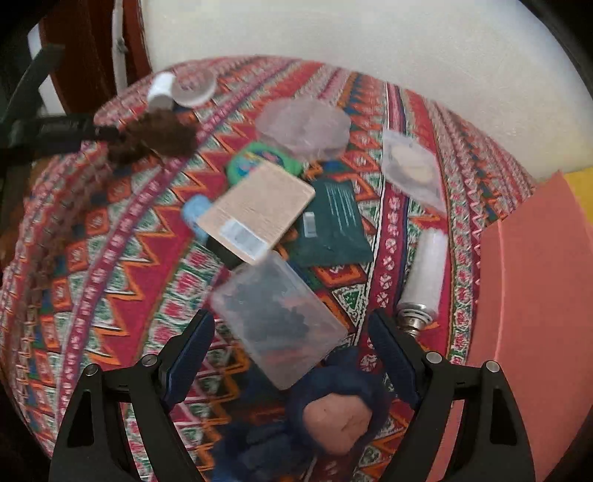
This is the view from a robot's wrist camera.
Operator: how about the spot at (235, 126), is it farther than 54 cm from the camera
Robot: no
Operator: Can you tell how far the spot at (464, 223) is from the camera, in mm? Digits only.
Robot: 195
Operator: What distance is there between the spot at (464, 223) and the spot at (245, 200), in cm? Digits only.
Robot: 22.4
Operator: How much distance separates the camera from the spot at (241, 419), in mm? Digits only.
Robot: 112
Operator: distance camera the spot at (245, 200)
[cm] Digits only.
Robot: 16.2
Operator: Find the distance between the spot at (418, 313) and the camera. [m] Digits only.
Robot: 0.133
